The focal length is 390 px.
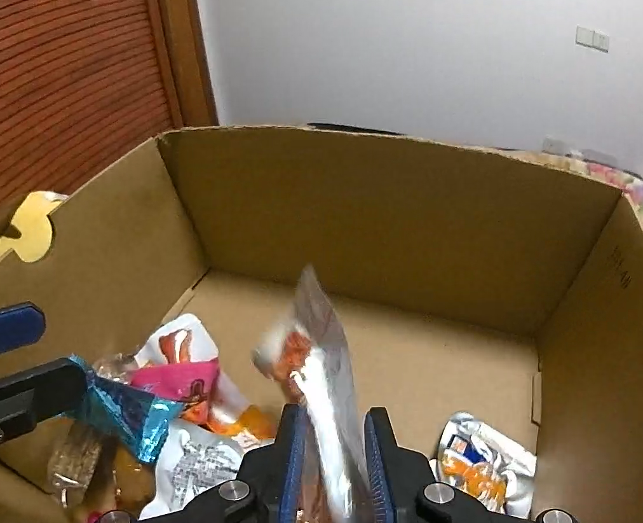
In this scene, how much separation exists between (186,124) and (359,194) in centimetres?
111.5

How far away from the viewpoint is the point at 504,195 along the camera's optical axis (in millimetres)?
196

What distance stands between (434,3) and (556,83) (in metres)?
0.671

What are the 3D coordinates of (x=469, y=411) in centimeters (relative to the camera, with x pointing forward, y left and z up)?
(20.6, -8.8, -8.6)

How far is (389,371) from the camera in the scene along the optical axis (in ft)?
0.768

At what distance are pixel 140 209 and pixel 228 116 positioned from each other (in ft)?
7.185

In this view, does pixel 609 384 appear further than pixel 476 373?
No

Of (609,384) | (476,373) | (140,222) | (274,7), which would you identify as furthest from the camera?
(274,7)

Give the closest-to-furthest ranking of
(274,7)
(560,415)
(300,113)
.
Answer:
(560,415), (274,7), (300,113)

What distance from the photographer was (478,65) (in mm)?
1591

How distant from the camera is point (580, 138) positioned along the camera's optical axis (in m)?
1.586

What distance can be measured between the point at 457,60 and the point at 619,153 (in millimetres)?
952

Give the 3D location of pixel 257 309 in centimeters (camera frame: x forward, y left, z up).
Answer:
(28.6, 4.8, -3.5)

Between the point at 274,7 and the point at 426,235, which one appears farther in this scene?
the point at 274,7

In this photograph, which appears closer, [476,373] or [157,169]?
[476,373]

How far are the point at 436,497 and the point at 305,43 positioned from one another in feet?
6.895

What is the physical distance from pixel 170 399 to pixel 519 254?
212 millimetres

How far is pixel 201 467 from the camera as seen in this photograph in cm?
15.3

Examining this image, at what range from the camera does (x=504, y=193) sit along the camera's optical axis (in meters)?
0.196

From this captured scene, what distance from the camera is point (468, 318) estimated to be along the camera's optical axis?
25.4 centimetres

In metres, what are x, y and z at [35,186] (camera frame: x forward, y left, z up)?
(0.691, 0.633, 0.191)

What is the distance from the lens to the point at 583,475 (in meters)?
0.116

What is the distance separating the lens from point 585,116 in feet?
4.947
